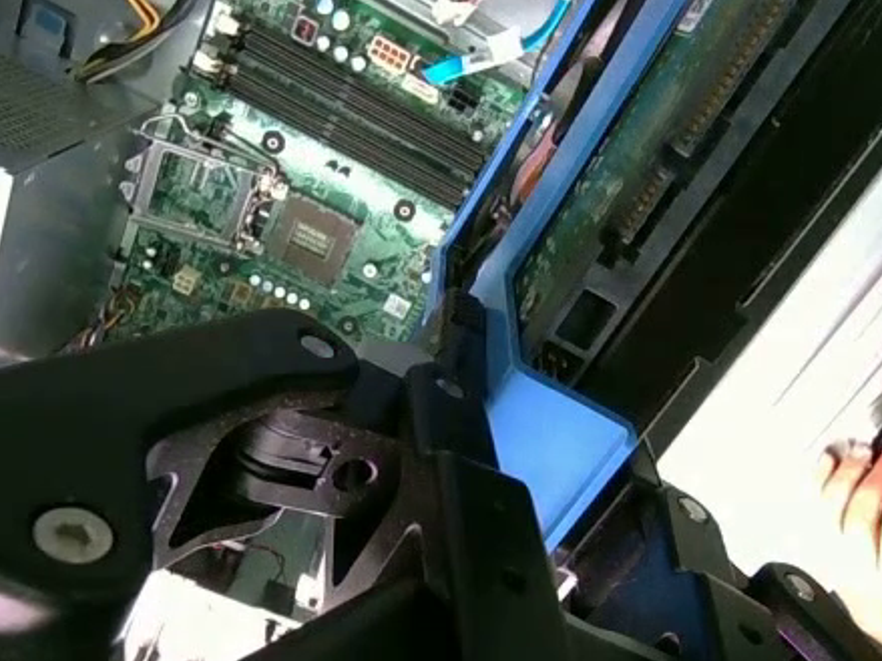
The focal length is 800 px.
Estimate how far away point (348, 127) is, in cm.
39.6
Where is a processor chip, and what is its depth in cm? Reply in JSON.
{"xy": [310, 238], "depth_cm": 43.0}
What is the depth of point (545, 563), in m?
0.09
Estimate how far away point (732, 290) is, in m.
0.12
